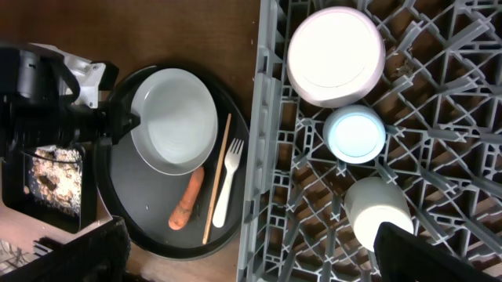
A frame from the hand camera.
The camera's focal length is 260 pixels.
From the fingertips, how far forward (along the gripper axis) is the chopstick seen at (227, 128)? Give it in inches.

12.8

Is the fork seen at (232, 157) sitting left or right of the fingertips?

left

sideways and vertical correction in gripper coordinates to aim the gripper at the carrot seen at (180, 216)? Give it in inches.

left by 4.8 / down by 9.3

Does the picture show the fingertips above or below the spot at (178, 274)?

above

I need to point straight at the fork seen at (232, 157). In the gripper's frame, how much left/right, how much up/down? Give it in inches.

left by 1.1 / down by 5.1

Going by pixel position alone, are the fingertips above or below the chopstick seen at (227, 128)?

below

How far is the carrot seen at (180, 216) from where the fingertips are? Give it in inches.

15.1

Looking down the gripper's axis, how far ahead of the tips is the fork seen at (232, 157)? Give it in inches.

11.8

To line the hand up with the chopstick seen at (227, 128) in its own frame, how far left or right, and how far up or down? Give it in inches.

left by 1.5 / down by 3.4

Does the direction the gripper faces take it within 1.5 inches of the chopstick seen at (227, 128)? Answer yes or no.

no

